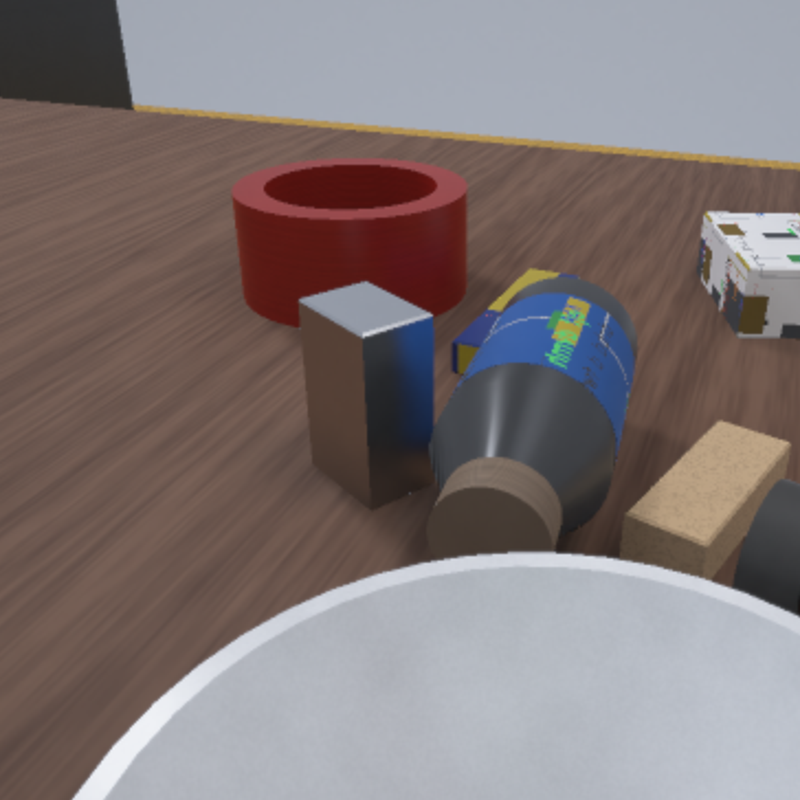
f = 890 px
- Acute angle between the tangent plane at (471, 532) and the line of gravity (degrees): 0
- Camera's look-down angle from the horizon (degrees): 28
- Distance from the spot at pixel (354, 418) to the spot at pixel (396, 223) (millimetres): 130
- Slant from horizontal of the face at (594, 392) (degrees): 45
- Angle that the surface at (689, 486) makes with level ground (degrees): 0
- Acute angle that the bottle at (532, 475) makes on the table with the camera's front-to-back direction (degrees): 19
